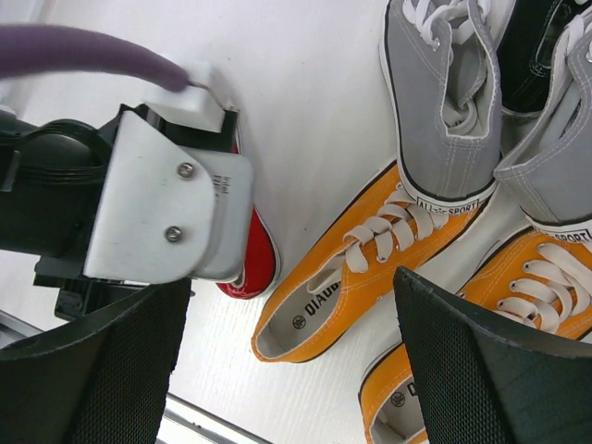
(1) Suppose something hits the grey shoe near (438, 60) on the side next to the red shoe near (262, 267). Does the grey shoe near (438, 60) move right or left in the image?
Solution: Right
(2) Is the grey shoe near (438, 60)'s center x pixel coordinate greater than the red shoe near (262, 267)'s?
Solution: Yes
